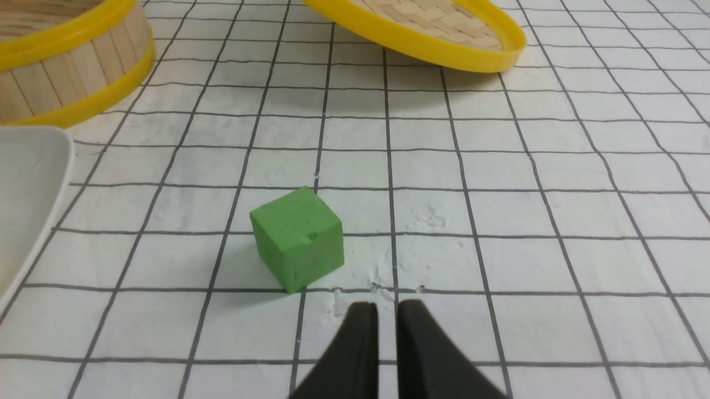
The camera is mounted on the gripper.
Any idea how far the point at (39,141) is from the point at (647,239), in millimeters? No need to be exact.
around 371 millimeters
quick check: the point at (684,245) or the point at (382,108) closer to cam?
the point at (684,245)
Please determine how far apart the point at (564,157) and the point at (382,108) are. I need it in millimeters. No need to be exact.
around 135 millimeters
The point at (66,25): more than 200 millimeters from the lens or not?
yes
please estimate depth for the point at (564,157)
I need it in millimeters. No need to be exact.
around 341 millimeters
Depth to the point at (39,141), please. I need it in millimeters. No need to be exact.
around 318 millimeters
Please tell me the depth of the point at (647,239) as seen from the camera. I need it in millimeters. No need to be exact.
around 288 millimeters
